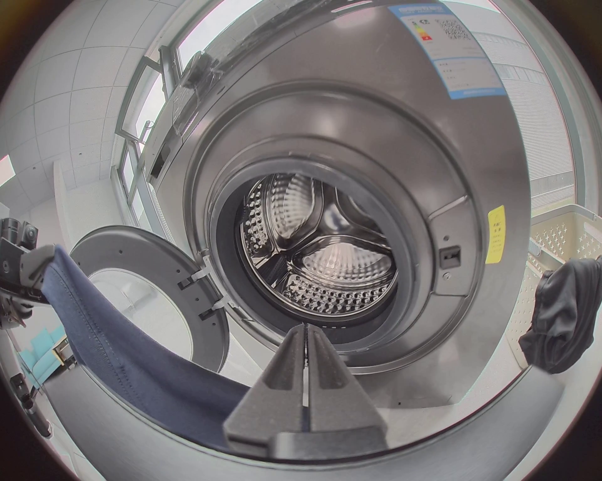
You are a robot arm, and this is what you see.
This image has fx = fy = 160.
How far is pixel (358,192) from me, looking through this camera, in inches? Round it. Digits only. 5
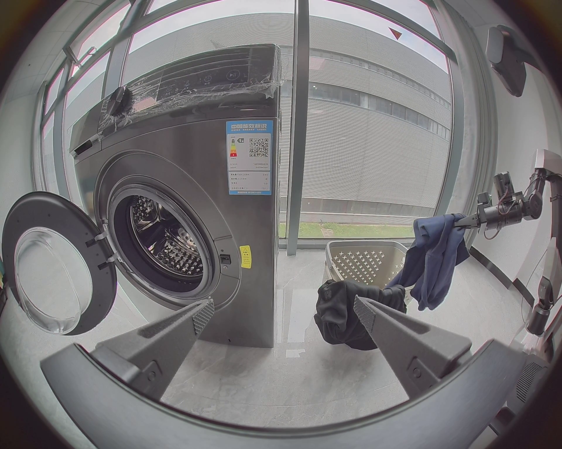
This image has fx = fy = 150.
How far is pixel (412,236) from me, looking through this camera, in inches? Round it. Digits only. 49
